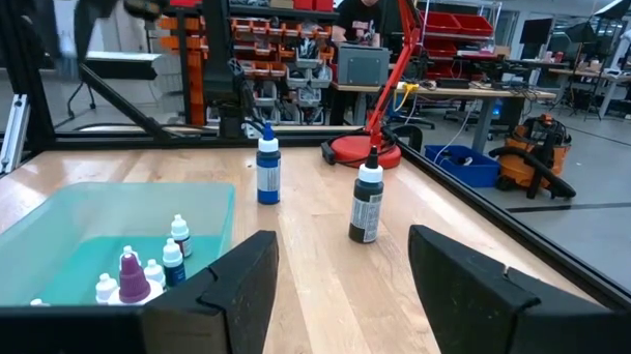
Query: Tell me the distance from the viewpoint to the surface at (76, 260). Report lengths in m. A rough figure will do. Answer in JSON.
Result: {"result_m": 0.34}
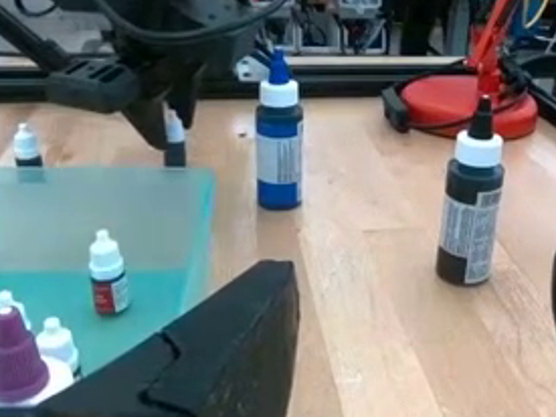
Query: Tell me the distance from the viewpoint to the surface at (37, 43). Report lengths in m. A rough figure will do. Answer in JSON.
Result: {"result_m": 0.67}
